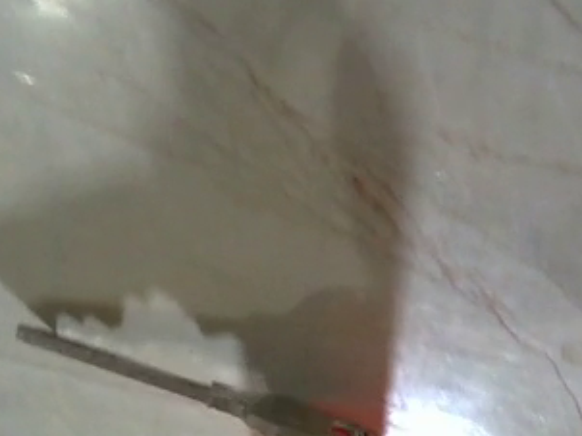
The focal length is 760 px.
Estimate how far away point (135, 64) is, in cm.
7.8
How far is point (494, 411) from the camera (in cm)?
12.0
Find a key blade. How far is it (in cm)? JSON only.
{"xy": [214, 394], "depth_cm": 11.9}
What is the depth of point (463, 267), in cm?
9.7
